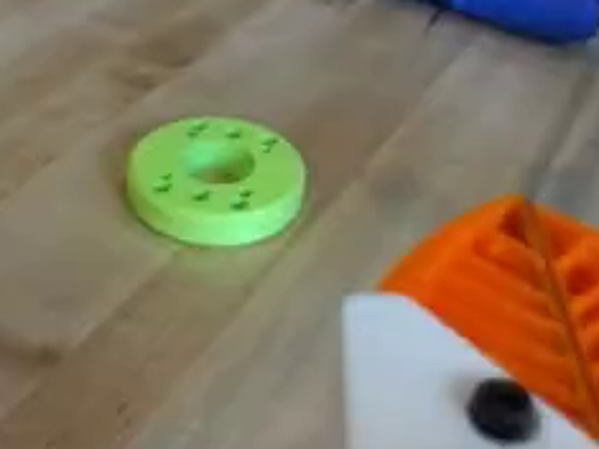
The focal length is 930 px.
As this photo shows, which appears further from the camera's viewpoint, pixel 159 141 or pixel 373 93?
pixel 373 93

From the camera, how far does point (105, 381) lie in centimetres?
37.2

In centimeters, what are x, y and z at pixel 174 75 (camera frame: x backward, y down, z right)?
(-56.6, -9.2, -7.7)

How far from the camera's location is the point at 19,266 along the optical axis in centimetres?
41.9

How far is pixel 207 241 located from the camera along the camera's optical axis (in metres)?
0.44

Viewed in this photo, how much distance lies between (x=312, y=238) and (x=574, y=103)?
0.23 metres

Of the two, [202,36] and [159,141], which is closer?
[159,141]

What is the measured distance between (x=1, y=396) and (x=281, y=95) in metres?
0.27

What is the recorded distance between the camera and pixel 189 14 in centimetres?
63.4

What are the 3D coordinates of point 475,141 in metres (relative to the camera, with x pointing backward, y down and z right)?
(-0.539, -0.048, 0.102)

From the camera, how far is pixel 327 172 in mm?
501

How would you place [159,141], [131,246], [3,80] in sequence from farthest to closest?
[3,80] → [159,141] → [131,246]

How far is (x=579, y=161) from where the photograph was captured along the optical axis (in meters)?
0.53

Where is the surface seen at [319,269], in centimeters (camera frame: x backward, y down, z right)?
(-43.8, 2.1, 1.0)

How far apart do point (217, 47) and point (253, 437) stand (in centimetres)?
31.3

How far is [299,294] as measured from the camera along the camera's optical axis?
422 millimetres

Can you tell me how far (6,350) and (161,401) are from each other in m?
0.07

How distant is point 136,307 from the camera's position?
406 mm

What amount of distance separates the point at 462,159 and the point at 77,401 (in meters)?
0.26

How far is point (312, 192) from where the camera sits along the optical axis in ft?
1.59

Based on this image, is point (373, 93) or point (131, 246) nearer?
point (131, 246)

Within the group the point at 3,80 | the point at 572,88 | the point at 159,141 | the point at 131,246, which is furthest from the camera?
the point at 572,88
